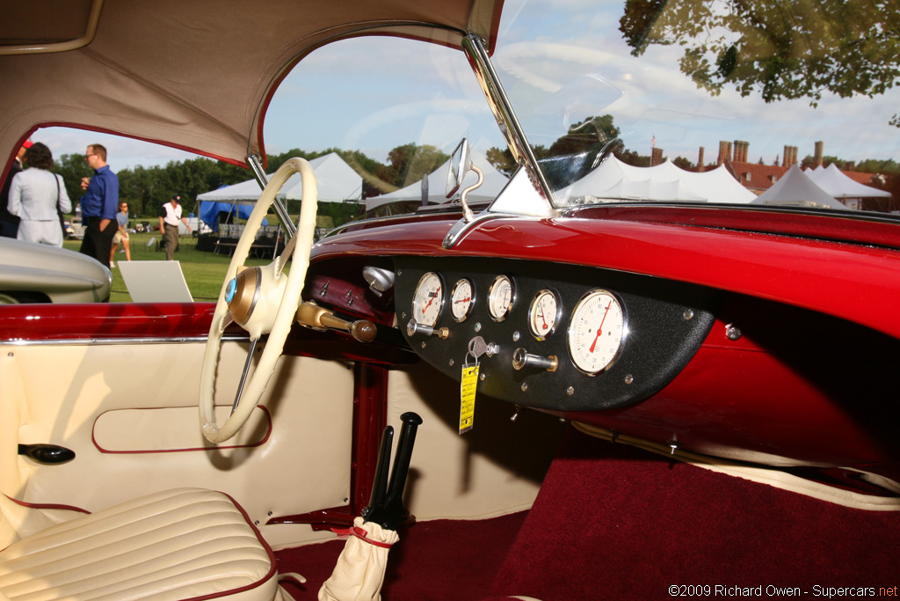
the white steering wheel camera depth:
116.7 cm
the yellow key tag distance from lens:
112.1 cm
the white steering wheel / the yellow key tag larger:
The white steering wheel
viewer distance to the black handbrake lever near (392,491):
117.5 cm
